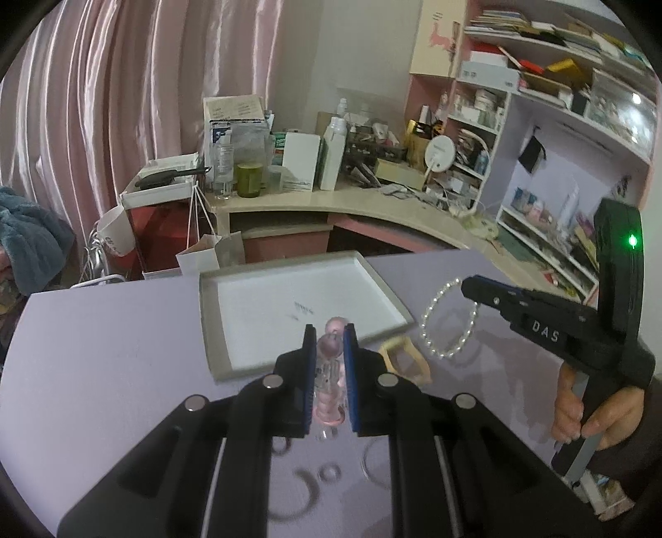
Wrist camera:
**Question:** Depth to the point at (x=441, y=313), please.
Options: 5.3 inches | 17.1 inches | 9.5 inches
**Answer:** 17.1 inches

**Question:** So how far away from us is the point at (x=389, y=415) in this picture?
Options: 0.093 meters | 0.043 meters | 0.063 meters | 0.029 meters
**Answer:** 0.063 meters

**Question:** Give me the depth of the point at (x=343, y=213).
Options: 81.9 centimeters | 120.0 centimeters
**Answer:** 81.9 centimeters

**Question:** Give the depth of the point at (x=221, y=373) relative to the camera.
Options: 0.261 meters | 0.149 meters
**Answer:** 0.261 meters

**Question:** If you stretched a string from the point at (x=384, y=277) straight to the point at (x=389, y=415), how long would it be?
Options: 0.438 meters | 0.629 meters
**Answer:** 0.438 meters

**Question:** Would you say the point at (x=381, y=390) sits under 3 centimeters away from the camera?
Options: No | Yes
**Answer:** No

